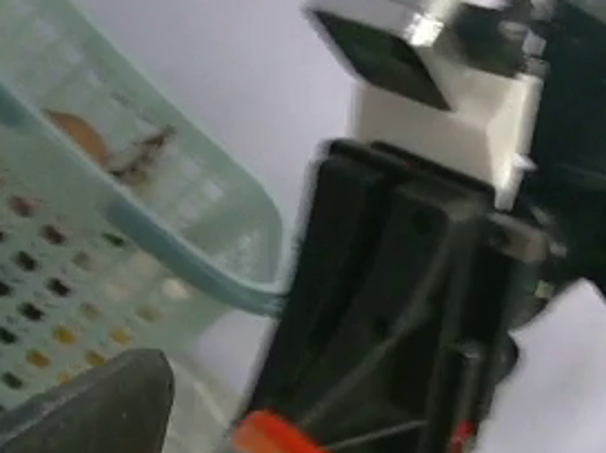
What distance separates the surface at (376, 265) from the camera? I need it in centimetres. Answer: 25.5 cm
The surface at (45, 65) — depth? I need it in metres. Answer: 0.636 m
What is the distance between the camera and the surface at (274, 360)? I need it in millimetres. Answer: 260 mm
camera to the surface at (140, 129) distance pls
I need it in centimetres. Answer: 65.0 cm
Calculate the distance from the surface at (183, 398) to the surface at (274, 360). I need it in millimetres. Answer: 482 mm
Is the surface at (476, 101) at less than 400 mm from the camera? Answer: Yes
